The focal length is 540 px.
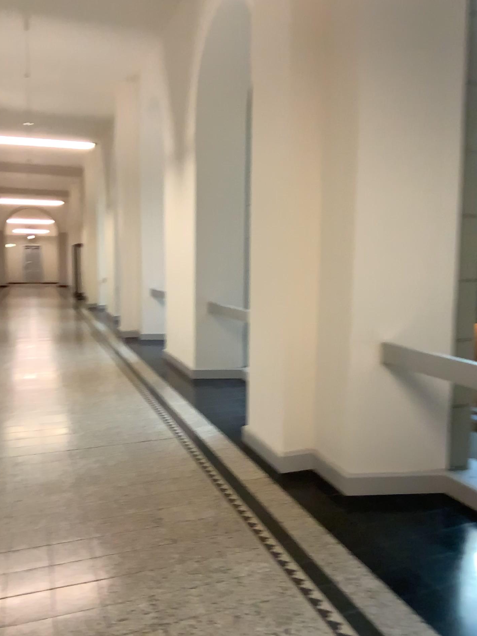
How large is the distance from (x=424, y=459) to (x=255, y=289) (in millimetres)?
1696

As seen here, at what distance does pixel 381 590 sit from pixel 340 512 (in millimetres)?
742

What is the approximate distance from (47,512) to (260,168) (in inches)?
105

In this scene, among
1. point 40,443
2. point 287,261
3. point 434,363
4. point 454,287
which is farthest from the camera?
point 40,443

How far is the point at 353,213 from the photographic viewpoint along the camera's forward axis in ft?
10.6

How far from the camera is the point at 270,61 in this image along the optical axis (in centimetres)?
374

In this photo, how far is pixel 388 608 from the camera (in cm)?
224

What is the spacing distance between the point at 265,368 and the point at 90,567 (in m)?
1.84

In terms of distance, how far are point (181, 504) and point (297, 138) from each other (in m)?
2.41

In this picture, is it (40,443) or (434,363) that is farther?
(40,443)

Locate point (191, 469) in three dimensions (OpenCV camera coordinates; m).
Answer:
(-0.32, 1.05, 3.72)

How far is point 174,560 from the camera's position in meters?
2.59

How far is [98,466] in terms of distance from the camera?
374 centimetres

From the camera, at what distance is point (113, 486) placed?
11.2ft

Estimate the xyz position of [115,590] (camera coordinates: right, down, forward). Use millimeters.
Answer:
(-535, 1191, 2354)

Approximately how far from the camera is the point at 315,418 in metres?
3.74

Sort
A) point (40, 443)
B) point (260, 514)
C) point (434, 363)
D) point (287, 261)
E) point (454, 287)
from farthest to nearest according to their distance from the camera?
point (40, 443)
point (287, 261)
point (454, 287)
point (260, 514)
point (434, 363)

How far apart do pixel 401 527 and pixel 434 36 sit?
279 cm

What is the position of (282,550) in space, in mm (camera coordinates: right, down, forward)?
(222, 1160, 2688)

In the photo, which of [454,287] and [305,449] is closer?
[454,287]

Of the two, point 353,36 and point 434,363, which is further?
point 353,36

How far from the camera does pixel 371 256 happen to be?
10.6 feet

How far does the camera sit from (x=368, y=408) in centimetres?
333
